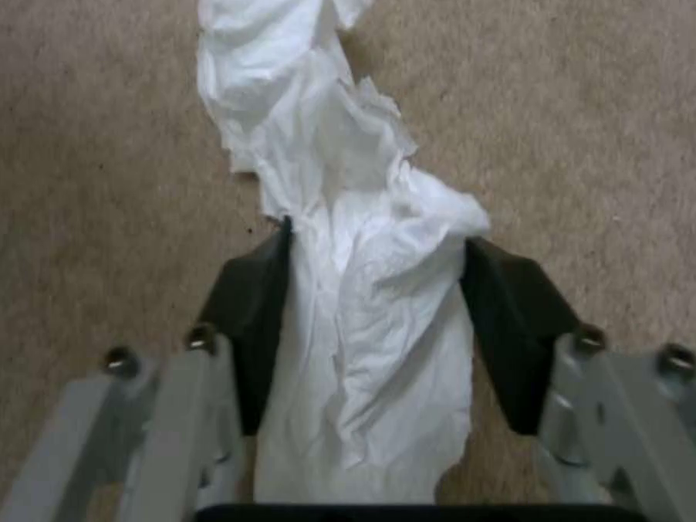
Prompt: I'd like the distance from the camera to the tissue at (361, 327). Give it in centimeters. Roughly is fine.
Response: Approximately 12 centimeters

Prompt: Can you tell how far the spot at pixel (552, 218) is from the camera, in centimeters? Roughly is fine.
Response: Approximately 15 centimeters

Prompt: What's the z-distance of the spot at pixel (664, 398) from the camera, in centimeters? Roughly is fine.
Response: Approximately 7 centimeters

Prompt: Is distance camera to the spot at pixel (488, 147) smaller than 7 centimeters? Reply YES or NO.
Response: NO

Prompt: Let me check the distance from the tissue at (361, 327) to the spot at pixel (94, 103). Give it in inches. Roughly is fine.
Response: Approximately 5 inches

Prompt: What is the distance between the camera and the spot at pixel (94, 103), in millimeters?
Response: Approximately 146 millimeters

